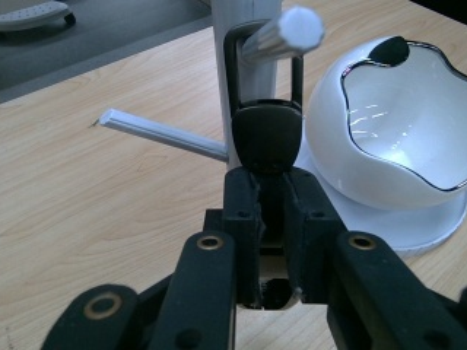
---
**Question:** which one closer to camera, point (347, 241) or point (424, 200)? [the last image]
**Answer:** point (347, 241)

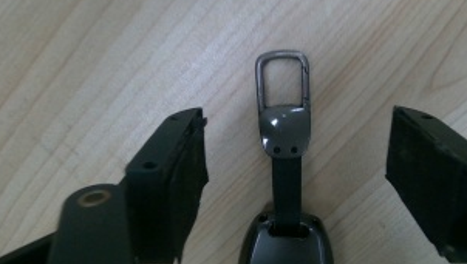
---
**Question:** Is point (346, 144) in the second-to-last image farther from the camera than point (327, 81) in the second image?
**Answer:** Yes

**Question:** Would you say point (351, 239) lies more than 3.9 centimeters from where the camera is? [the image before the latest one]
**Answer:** Yes

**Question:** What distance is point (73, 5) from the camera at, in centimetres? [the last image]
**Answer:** 14.4

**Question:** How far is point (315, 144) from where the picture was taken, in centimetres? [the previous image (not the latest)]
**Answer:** 24.1

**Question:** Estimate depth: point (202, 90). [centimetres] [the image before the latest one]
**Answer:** 38.0

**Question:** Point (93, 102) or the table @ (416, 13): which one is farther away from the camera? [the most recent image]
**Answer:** point (93, 102)

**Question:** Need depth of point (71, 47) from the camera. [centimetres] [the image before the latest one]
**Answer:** 153.3

